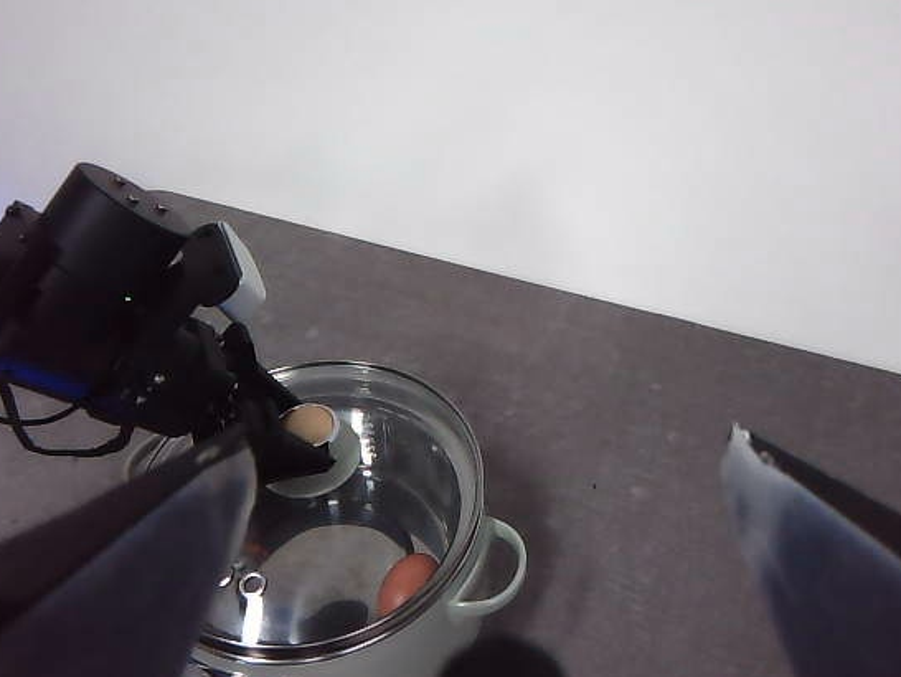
fingertips—the brown egg at <413, 572> distance? Roughly is fine. Don't use digits.
=> Forty-three centimetres.
